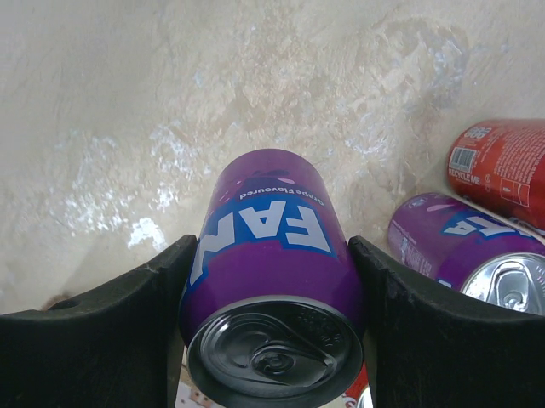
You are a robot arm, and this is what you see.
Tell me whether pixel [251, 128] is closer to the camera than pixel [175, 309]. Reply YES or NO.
NO
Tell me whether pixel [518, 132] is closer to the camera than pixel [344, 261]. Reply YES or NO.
NO
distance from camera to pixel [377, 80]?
24.6 cm
